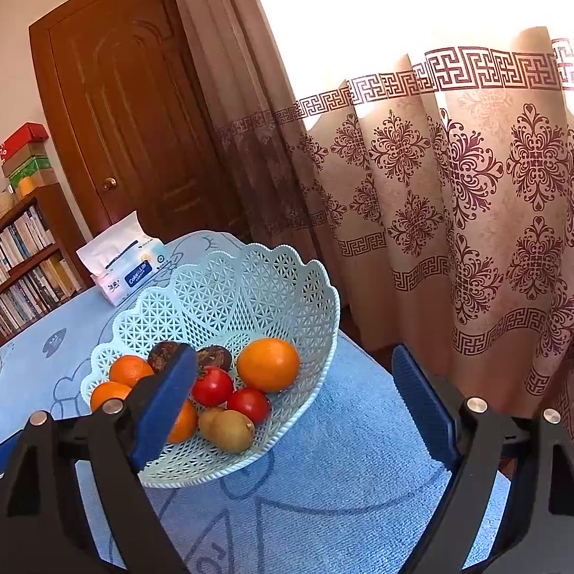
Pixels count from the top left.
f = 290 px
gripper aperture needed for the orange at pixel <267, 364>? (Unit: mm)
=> 40 mm
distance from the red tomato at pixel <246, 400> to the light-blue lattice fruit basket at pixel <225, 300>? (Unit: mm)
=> 127 mm
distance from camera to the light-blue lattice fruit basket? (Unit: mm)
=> 276 mm
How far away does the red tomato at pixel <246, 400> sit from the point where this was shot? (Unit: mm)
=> 166 mm
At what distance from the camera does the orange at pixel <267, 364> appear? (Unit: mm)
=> 177 mm
